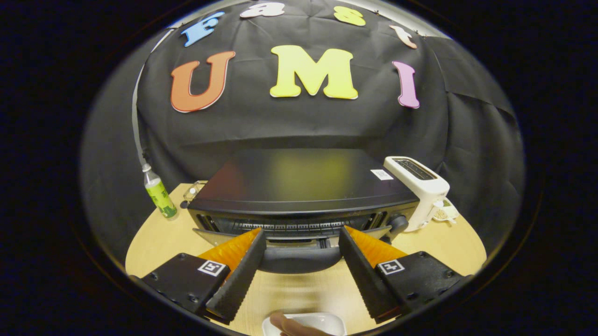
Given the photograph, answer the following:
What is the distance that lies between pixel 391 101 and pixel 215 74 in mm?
744

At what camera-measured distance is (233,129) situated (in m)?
0.50

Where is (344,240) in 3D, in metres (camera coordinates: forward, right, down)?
(0.122, 0.038, 0.069)

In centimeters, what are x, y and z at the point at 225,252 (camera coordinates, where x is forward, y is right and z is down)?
(8.9, -5.7, 6.6)

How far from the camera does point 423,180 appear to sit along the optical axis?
10.38 inches

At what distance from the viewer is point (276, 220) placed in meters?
0.16

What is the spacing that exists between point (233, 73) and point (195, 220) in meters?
0.58

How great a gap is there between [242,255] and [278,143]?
0.49 metres

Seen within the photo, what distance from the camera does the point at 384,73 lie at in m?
0.47

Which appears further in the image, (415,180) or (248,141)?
(248,141)

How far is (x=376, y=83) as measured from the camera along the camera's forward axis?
48.6cm

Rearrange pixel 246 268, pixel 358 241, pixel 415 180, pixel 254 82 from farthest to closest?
pixel 254 82
pixel 415 180
pixel 358 241
pixel 246 268

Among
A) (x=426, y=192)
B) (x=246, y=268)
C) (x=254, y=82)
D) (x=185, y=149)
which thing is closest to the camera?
(x=246, y=268)

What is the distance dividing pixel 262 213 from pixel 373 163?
0.24m

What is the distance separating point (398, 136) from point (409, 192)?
21.62 inches

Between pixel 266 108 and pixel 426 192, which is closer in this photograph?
pixel 426 192

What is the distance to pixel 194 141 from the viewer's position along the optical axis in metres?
0.48

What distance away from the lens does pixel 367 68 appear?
0.46 meters

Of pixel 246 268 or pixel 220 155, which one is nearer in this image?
pixel 246 268

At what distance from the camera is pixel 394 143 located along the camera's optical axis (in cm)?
60.7

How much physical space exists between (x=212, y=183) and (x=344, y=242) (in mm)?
207

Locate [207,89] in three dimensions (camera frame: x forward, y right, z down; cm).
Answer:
(41.2, -36.4, -37.3)

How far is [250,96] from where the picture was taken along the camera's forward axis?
462mm
